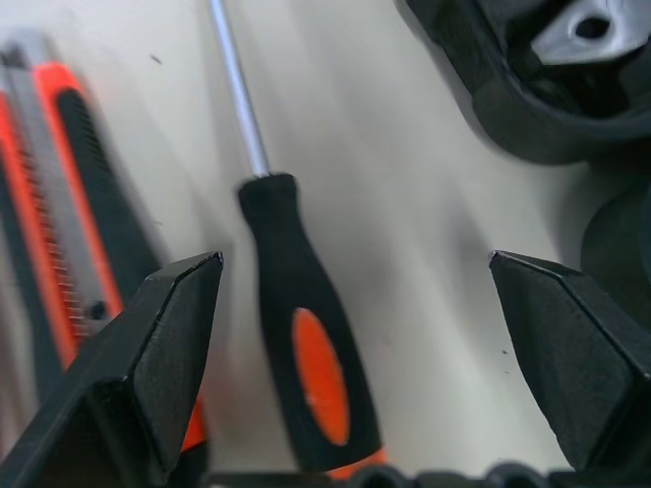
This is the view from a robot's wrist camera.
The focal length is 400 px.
Prompt: Depth to the point at (84, 237), please.
Response: 4.4 inches.

Prompt: Camera-to-point at (412, 336) range?
Response: 4.5 inches.

Prompt: Who's closer to the camera, the point at (118, 355) or the point at (558, 184)?
Response: The point at (118, 355).

Prompt: Give me the depth of the point at (371, 78).
Response: 5.2 inches.

Prompt: what is distance between the point at (210, 156) and the point at (412, 336)
Response: 3.2 inches.

